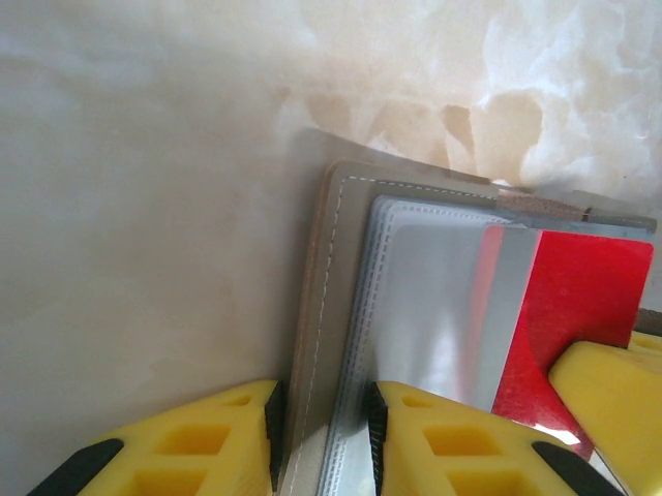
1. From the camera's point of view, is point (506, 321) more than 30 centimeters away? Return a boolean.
false
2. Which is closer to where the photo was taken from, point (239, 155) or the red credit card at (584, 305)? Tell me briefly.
Between point (239, 155) and the red credit card at (584, 305), the lens is nearest to point (239, 155).
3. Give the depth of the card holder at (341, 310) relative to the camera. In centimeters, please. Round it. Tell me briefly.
The camera sees the card holder at (341, 310) at a depth of 9 centimeters.
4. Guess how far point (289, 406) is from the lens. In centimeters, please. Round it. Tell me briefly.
The estimated depth of point (289, 406) from the camera is 9 centimeters.
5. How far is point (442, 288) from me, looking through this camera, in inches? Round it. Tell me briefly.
The distance from the camera to point (442, 288) is 4 inches.
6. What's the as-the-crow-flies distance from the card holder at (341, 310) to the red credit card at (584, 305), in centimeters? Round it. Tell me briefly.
Straight-line distance, the card holder at (341, 310) to the red credit card at (584, 305): 8 centimeters.
